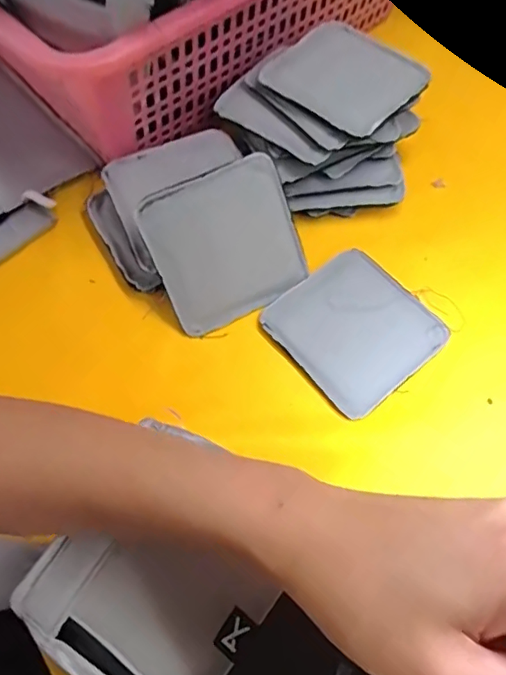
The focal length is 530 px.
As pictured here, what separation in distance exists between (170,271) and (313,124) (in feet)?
0.599

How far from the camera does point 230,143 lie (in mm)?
518

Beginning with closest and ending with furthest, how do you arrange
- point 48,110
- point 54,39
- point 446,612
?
point 446,612, point 54,39, point 48,110

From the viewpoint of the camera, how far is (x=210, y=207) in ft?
1.480

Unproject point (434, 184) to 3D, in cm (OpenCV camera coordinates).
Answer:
(18.8, -15.8, 55.3)

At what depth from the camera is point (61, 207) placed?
1.703 ft

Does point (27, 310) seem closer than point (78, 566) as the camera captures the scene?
No

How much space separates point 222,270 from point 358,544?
1.078ft

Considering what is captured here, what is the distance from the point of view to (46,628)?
0.280 m

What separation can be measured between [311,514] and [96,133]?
42.3 centimetres

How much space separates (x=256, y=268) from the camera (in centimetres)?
47.9

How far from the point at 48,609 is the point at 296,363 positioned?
0.863 feet

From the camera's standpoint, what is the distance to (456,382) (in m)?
0.456

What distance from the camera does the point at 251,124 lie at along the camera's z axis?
490 mm

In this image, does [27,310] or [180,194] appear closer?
[180,194]

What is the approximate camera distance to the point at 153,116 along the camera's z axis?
494mm

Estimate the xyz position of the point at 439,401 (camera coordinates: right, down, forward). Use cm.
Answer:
(15.7, 5.4, 44.9)

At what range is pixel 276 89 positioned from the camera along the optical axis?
48.9 cm

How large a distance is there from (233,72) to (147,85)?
0.349 ft

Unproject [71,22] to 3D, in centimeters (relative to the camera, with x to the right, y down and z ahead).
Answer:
(-14.3, -24.7, 41.8)

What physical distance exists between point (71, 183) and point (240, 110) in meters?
0.186

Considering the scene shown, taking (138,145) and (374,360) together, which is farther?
(138,145)

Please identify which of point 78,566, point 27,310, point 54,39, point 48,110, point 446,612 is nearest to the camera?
point 446,612
